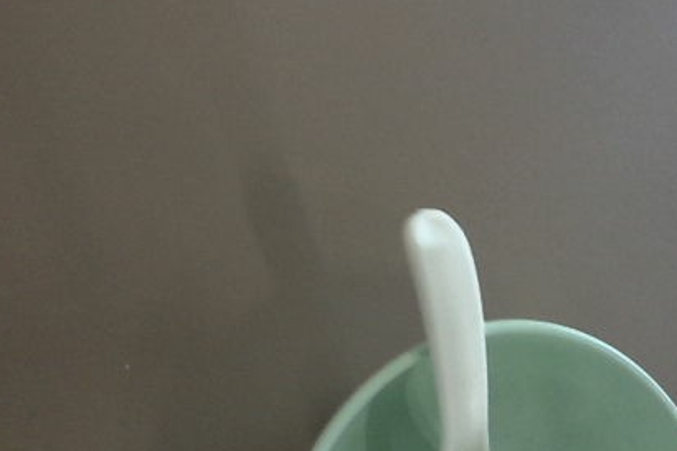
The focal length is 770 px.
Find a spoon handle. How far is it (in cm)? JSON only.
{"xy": [469, 410], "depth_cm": 21.5}
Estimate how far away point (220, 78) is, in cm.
25.9
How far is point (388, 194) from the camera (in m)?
0.272
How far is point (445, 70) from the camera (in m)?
0.287
